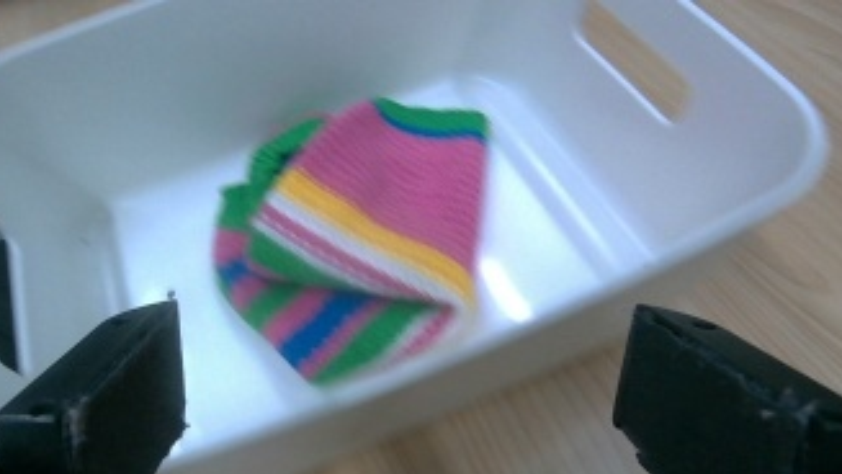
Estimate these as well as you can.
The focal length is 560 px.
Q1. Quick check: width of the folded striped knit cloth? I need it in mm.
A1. 127

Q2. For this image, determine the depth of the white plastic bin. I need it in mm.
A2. 234

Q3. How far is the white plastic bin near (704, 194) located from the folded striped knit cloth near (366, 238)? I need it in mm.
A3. 143

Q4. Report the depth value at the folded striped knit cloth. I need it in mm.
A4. 243

